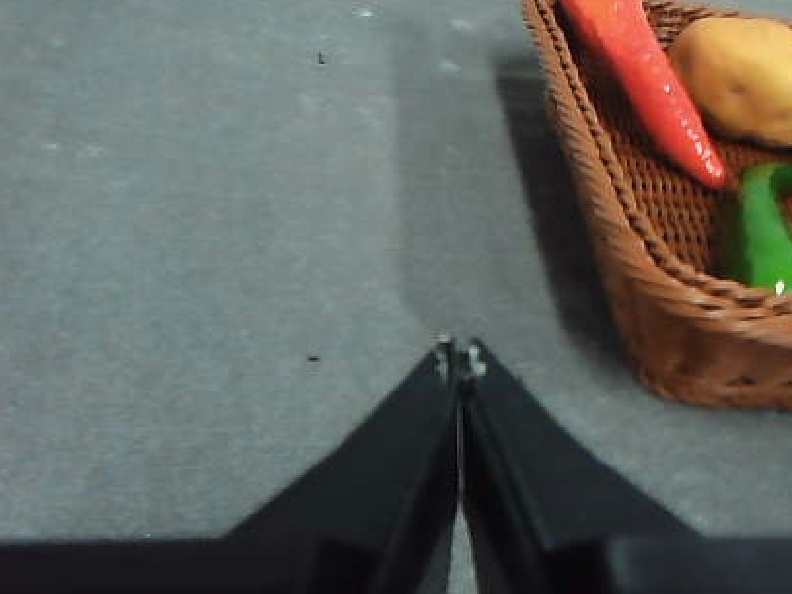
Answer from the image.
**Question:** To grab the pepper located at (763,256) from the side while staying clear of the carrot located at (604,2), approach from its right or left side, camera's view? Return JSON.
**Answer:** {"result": "right"}

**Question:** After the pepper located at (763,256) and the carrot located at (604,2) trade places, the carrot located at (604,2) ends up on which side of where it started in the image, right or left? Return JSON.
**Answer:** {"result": "right"}

